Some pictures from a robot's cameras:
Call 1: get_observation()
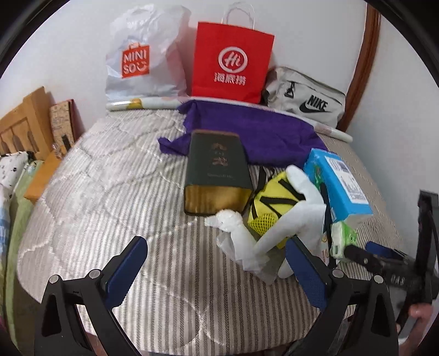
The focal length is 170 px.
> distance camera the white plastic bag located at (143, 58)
Approx. 307mm.
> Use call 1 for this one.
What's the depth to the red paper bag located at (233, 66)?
Approx. 398mm.
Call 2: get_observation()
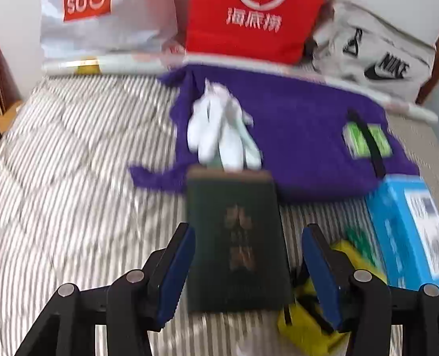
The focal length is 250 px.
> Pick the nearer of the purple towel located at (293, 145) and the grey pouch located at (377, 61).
The purple towel.
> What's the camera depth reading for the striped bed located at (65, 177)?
Approx. 251mm.
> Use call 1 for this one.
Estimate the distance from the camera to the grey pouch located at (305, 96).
Approx. 441mm.
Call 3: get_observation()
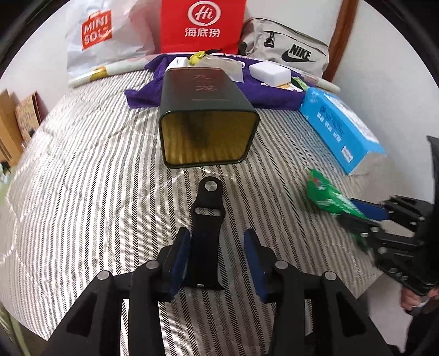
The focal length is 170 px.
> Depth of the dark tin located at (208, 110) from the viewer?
Approx. 112mm.
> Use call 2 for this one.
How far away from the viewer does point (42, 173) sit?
Approx. 246mm.
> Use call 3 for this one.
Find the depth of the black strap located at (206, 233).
Approx. 127mm.
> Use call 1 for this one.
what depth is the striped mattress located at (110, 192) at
Approx. 225mm.
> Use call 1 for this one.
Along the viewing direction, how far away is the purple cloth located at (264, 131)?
Approx. 391mm.
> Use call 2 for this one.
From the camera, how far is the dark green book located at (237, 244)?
Approx. 175mm.
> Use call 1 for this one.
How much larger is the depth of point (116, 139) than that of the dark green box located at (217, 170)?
Approx. 122mm.
